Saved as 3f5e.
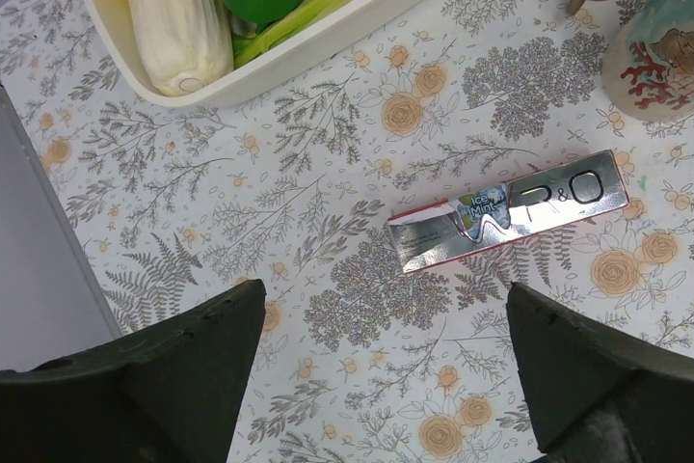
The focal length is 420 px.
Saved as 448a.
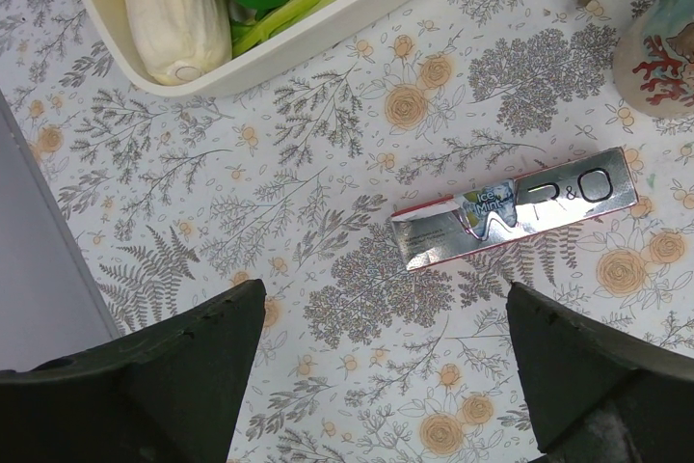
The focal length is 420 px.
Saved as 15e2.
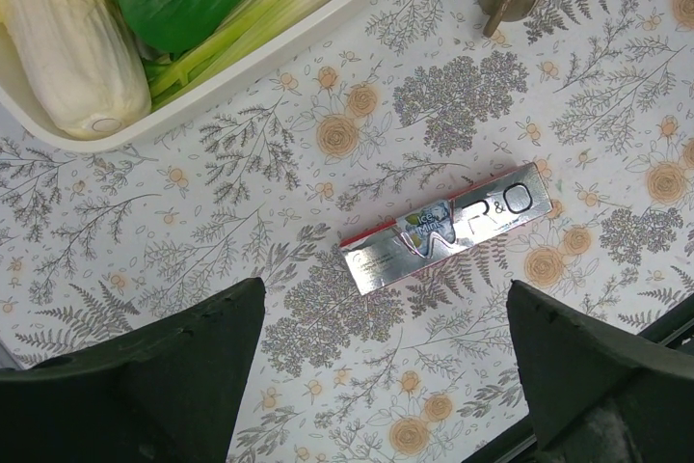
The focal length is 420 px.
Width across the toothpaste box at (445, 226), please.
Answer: approx. 4.8cm
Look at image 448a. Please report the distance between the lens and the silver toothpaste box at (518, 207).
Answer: approx. 32.5cm
